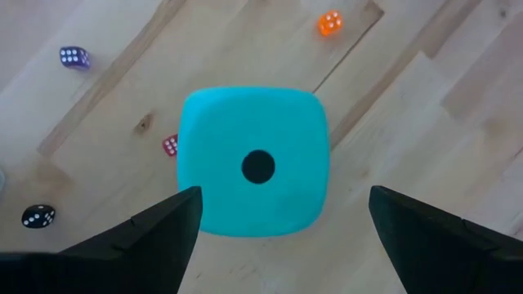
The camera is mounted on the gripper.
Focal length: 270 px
- Would the orange die at (331, 21) need a longer hook than the teal die at (253, 134) to pull it in to the camera?
- yes
- With respect to the orange die at (331, 21), does a leftward slide of the gripper in the camera image move it away from it or toward it?
- away from it
